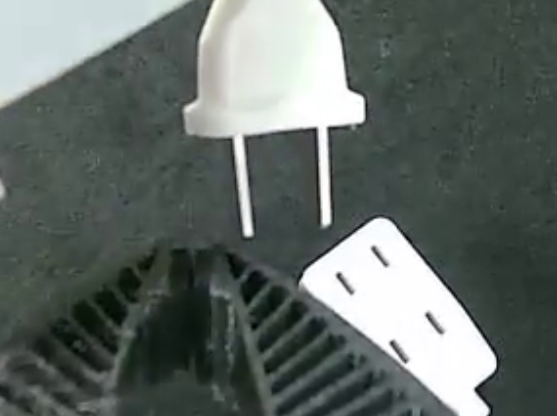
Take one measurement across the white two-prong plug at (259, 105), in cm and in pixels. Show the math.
True size ~ 2.3 cm
Edge pixels: (193, 134), (345, 68)
Apparent size = sqrt((345 - 193)**2 + (134 - 68)**2) = 166 px
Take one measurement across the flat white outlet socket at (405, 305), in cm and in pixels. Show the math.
True size ~ 5.0 cm
Edge pixels: (336, 244), (489, 378)
Apparent size = sqrt((489 - 336)**2 + (378 - 244)**2) = 203 px
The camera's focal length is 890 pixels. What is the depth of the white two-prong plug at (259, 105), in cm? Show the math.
Distance = focal length * true size / apparent size = 890 * 2.3 / 166 = 12.3 cm
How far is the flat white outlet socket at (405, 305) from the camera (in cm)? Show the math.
Distance = focal length * true size / apparent size = 890 * 5.0 / 203 = 21.9 cm
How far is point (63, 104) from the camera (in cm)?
27.3
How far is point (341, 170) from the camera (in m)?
0.262
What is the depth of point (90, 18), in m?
0.090
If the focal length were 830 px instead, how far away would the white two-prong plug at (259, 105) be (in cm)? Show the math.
Distance = focal length * true size / apparent size = 830 * 2.3 / 166 = 11.5 cm
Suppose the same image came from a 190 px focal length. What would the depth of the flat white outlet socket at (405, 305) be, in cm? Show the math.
Distance = focal length * true size / apparent size = 190 * 5.0 / 203 = 4.7 cm
